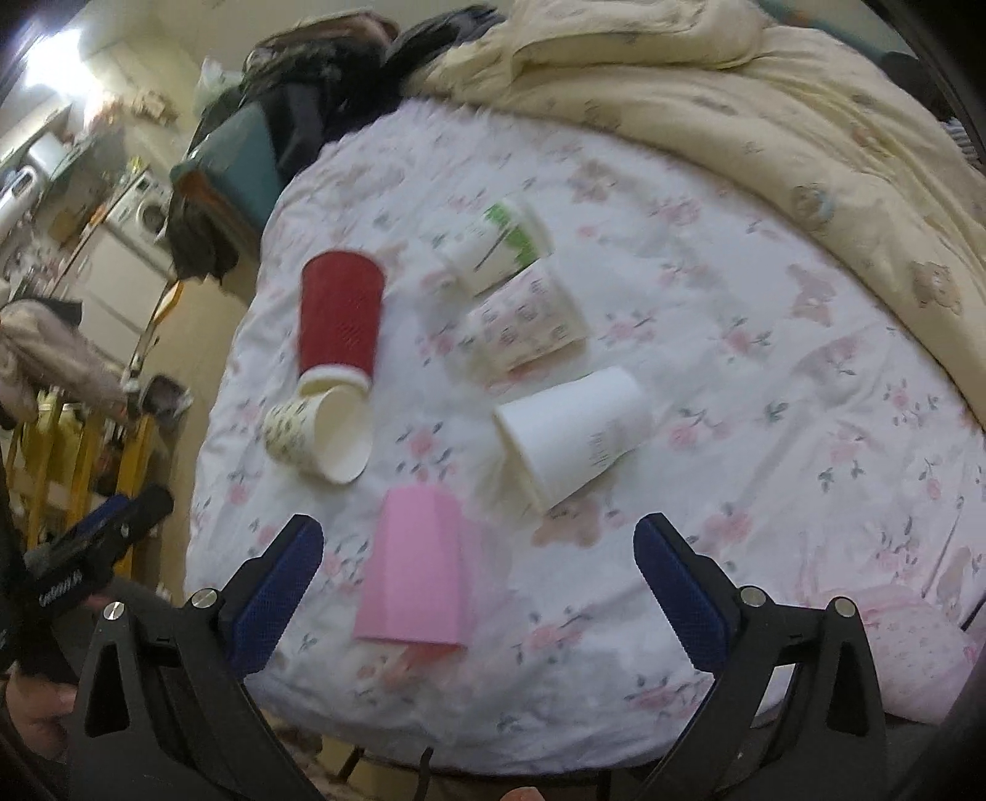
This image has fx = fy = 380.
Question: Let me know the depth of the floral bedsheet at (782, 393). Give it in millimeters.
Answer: 204 mm

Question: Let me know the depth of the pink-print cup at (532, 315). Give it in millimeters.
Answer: 240 mm

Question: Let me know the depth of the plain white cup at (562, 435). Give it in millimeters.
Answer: 192 mm

